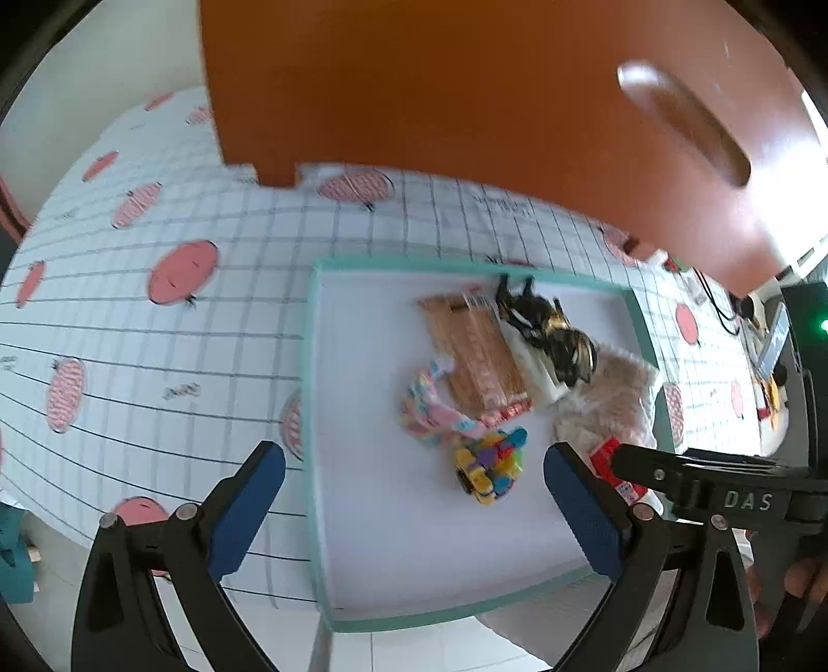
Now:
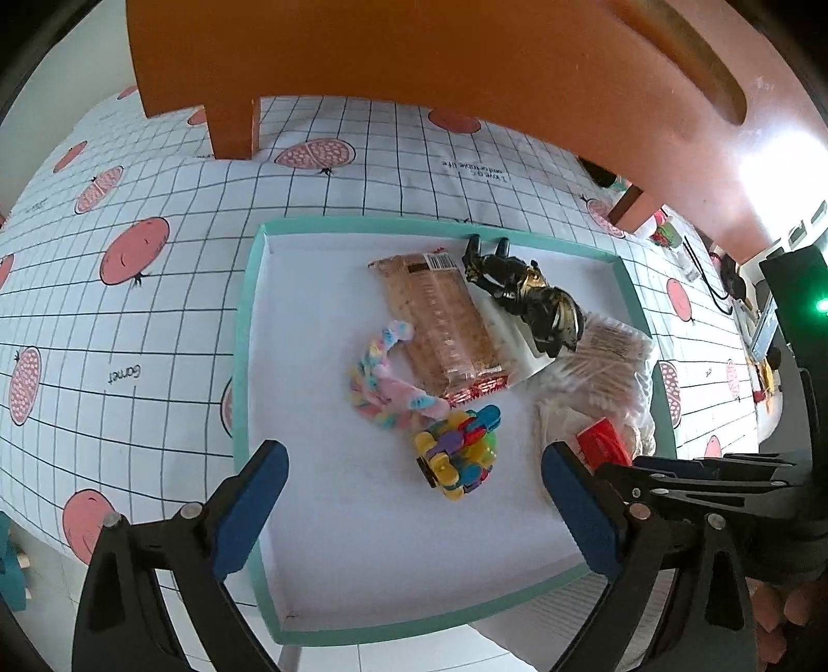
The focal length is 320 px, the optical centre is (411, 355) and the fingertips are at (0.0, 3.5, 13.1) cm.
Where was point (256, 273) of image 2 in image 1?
[314, 306]
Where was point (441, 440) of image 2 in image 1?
[479, 456]
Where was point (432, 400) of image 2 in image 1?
[473, 424]
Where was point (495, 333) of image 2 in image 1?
[522, 365]
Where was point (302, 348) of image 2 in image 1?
[357, 374]
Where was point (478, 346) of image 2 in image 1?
[509, 377]
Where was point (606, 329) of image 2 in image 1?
[617, 360]
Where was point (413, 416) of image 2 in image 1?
[455, 436]
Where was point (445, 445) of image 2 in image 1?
[482, 460]
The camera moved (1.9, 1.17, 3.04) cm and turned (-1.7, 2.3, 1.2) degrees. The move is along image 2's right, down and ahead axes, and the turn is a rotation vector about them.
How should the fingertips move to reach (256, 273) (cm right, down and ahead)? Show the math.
Match in image 1: (314, 306)
Lens distortion: too large to triangulate
Estimated depth ≈ 16.9 cm
Right of the camera ≈ -9.2 cm
Down from the camera ≈ -4.9 cm
Offset = (right, down, depth) - fingertips = (-9.2, -4.9, 16.9) - (0.0, 3.5, 13.1) = (-9.2, -8.4, 3.8) cm
Would closing now pinch that exact spot? no
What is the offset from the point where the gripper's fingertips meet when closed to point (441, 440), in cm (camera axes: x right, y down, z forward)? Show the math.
Match in image 1: (479, 456)
Lens distortion: too large to triangulate
Estimated depth ≈ 14.2 cm
Right of the camera = (x - centre x) × depth / focal length = (441 - 411) × 14.2 / 320 = 1.3 cm
Down from the camera = (y - centre y) × depth / focal length = (440 - 355) × 14.2 / 320 = 3.8 cm
Offset = (right, down, depth) - fingertips = (1.3, 3.8, 14.2) - (0.0, 3.5, 13.1) = (1.3, 0.3, 1.1) cm
Would closing now pinch that exact spot? maybe
